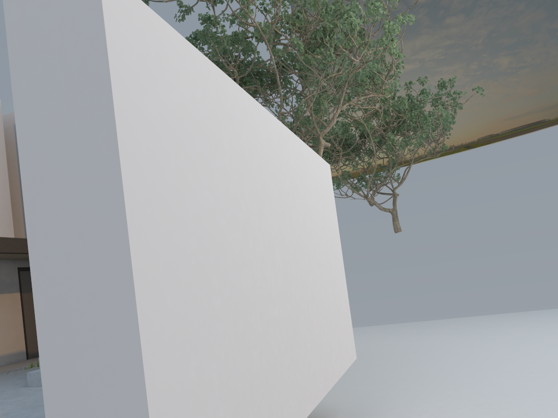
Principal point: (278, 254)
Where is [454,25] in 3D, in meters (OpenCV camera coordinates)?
(6.39, -8.37, 17.55)

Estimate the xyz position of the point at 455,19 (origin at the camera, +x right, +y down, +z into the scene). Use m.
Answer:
(6.42, -8.55, 17.52)

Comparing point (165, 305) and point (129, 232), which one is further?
point (165, 305)

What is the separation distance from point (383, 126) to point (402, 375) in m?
9.59

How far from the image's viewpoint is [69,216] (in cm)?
191

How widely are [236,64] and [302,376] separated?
525cm

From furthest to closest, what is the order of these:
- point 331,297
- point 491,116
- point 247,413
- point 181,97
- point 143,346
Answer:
point 491,116 > point 331,297 > point 247,413 > point 181,97 > point 143,346

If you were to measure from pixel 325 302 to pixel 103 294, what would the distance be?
3.01 metres

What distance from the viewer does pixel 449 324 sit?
1238cm

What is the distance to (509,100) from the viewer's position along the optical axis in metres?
16.4

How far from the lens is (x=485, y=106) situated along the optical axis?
16976mm

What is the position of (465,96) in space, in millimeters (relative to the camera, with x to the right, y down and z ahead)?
(6747, -5732, 17392)

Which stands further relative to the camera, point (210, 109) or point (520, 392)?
point (520, 392)

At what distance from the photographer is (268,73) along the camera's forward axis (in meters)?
8.04

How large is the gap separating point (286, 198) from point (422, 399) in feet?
11.4

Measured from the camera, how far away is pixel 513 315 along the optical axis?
12.4 meters

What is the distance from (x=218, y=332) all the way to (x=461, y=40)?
1841 cm

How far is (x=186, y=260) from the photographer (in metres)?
2.21

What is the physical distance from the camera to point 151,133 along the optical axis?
208cm

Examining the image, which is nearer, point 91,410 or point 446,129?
point 91,410

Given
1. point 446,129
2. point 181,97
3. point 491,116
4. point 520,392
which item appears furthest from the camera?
point 491,116

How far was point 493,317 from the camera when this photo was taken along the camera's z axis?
12.6m

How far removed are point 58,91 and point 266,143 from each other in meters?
1.84
